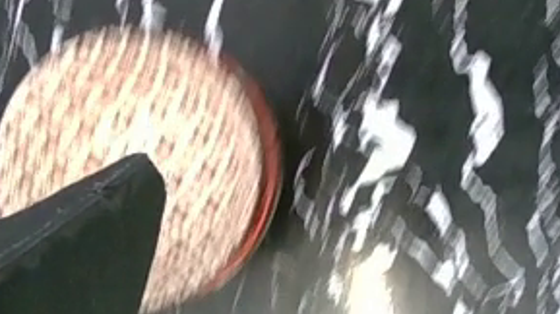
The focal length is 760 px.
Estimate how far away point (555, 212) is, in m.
0.380
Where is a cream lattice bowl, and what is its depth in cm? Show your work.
Position in the image: (121, 94)
Opposite edges: (26, 80), (262, 236)
Apparent span = sqrt((262 - 26)^2 + (236 - 80)^2) = 283 px
Real span: about 12.1 cm
Depth = focal length * real span / apparent span = 760 * 12.1 / 283 = 32.5 cm
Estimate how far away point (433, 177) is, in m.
0.390
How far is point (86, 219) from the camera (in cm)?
10.8
